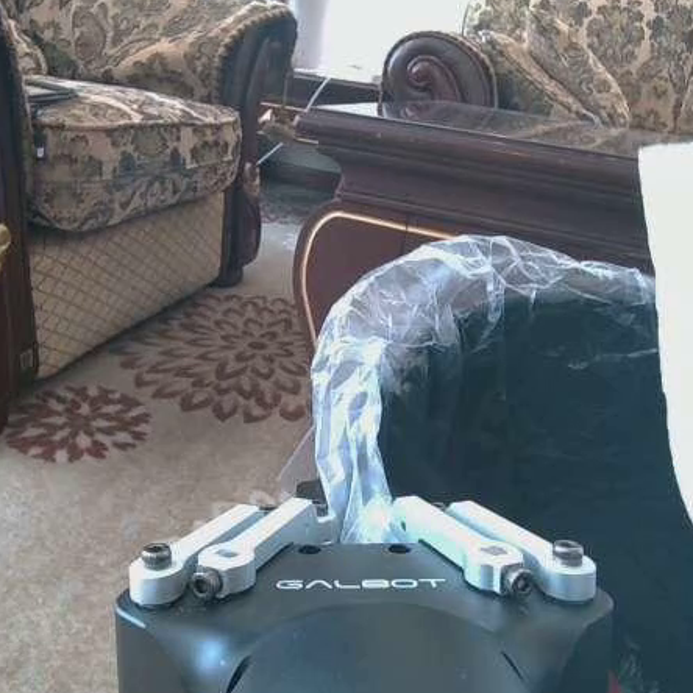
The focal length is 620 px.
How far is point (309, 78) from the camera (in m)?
1.932
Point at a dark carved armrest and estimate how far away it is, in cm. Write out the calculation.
Position in the image: (433, 64)
Opposite edges: (386, 64), (492, 70)
Size in the image = √((492 - 386)² + (70 - 64)²) = 106 px
Real size ≈ 29.6 cm
Distance = focal length × real size / size in the image = 620 × 29.6 / 106 = 173.1 cm
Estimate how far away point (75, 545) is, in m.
0.750
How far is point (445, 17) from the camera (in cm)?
247.5
